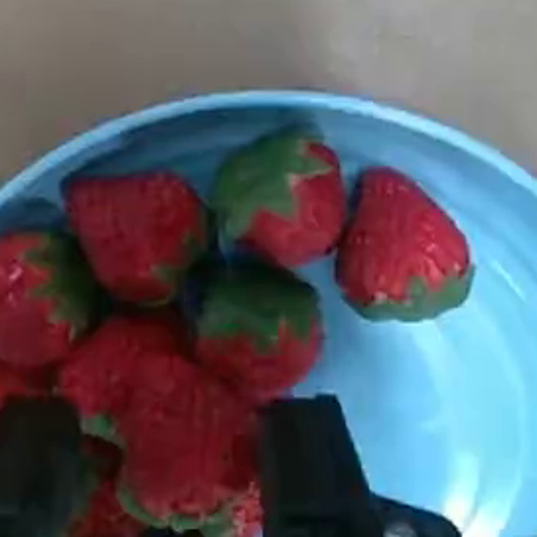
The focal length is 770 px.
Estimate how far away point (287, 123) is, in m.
0.18
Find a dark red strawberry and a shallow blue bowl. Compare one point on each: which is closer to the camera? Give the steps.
Dark red strawberry: at (405, 269), depth: about 16.8 cm
Shallow blue bowl: at (524, 417), depth: about 19.9 cm
Compare the depths: 16.8 < 19.9
Closer to the camera: dark red strawberry
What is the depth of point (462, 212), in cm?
18.5
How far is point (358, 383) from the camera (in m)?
0.20
